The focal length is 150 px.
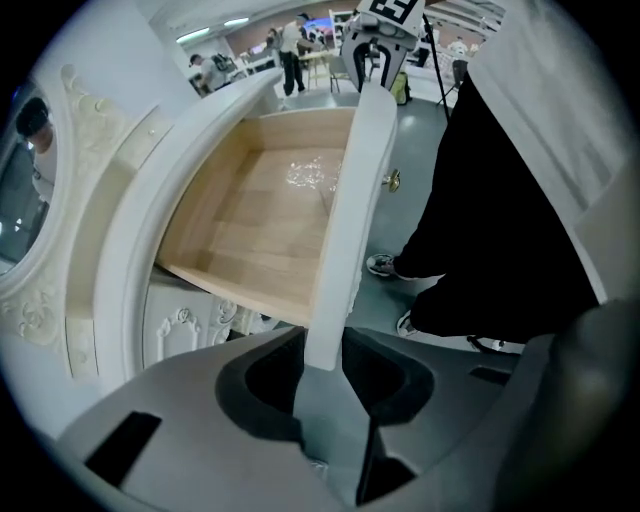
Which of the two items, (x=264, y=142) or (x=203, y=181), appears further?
(x=264, y=142)

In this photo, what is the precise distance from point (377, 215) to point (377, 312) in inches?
22.74

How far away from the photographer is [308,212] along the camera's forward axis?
0.228m

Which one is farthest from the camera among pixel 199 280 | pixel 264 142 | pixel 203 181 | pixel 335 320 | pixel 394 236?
pixel 394 236

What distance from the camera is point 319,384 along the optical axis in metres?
0.688

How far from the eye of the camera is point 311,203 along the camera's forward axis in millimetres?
232

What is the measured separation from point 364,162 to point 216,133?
204 millimetres

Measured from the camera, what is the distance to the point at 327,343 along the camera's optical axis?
0.282ft

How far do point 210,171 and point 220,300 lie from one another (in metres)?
0.245

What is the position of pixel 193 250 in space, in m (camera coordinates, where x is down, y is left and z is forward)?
(-0.006, 0.232, 0.225)

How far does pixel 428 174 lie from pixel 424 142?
43.5 centimetres

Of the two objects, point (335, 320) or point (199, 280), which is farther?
point (199, 280)

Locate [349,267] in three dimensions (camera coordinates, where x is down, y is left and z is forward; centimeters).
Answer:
(0.9, -1.7, 9.5)

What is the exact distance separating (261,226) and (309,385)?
91.3 cm

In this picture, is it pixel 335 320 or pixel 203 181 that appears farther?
pixel 203 181

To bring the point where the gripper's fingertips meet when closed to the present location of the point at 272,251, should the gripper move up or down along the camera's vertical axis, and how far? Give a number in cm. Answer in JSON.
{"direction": "up", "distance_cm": 5.6}

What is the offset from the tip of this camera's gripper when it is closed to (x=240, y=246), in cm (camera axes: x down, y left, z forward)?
(-6.5, 14.2, 12.0)

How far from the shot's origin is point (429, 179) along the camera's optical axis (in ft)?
3.091

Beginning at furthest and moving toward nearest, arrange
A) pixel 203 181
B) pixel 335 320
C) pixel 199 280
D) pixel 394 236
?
pixel 394 236
pixel 203 181
pixel 199 280
pixel 335 320

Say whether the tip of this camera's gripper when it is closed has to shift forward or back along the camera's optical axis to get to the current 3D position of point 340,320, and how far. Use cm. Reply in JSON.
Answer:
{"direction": "back", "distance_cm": 2.1}

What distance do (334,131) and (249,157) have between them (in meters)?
0.201

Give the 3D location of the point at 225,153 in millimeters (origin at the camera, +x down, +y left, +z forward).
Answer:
(-202, 195, 241)

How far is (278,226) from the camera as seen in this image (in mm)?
229

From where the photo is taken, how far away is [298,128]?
23.3 cm

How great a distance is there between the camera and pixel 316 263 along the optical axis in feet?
0.661

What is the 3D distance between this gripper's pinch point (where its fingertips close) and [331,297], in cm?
3.0

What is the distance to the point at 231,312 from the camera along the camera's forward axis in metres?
0.274
